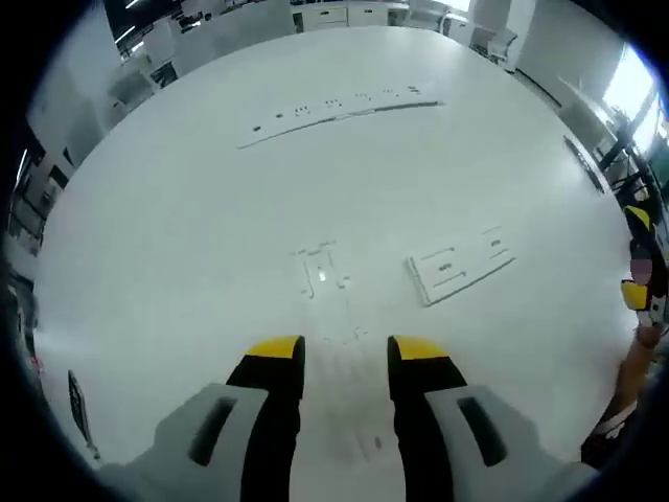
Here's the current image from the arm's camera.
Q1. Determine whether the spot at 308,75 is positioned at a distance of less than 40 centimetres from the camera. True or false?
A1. True.

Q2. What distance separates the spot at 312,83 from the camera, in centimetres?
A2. The spot at 312,83 sits about 26.0 centimetres away.

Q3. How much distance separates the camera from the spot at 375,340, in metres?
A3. Around 0.130 metres.

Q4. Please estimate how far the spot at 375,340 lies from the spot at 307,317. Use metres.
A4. I get 0.046 metres.

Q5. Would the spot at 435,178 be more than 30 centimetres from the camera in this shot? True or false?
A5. False.

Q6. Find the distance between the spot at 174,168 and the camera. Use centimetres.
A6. I'd estimate 20.8 centimetres.

